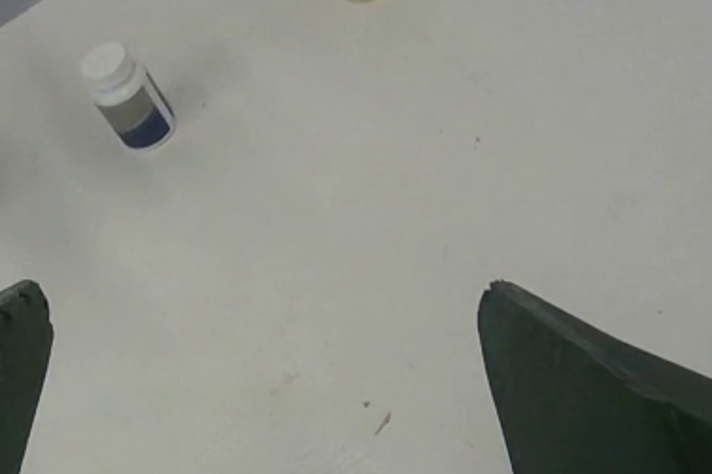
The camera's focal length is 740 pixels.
- For a 0.025 m opening, is the white-capped vial located at (125, 91) narrow enough?
= No.
- longest dimension the white-capped vial located at (125, 91)
Give it in metres. Digits only.
= 0.092
- Report the depth value at the white-capped vial located at (125, 91). Give it in metres. Digits only.
= 0.574
